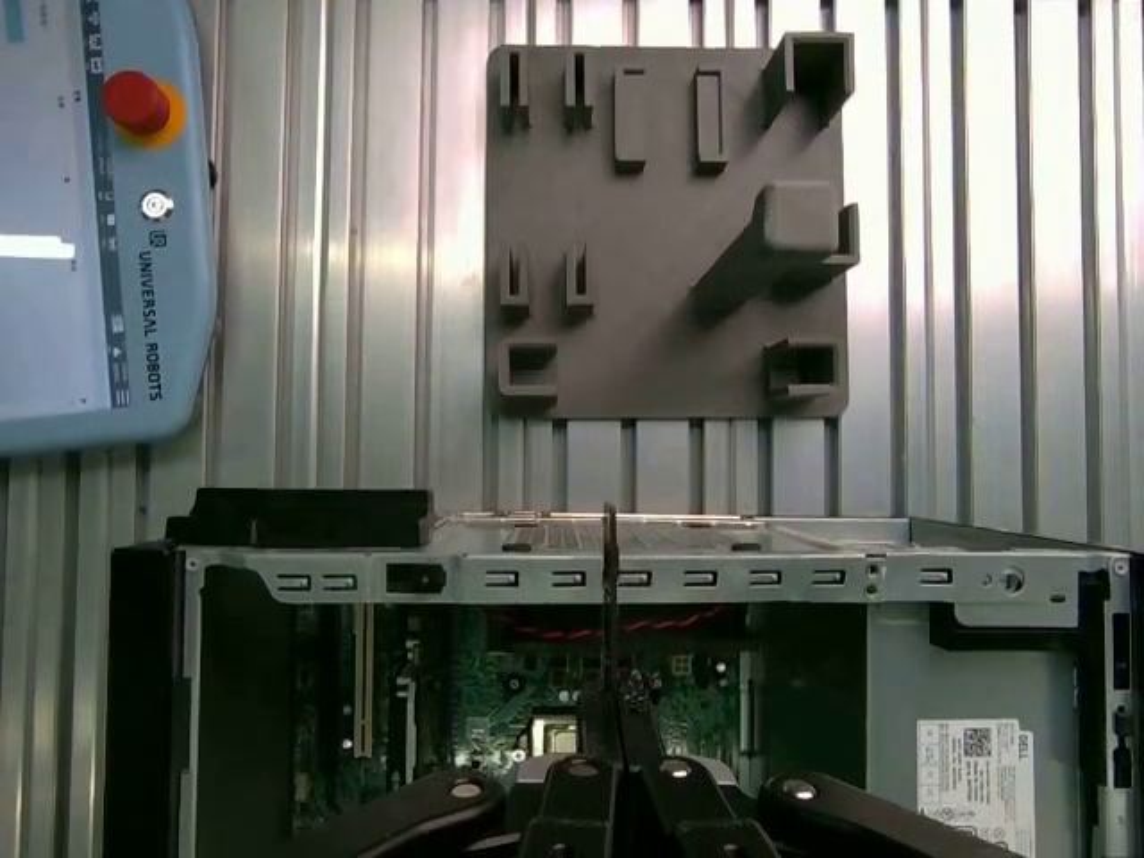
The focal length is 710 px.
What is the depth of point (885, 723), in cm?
25.1
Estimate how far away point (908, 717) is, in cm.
25.1
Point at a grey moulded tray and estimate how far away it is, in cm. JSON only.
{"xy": [672, 233], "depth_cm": 40.9}
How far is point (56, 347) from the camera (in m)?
0.372
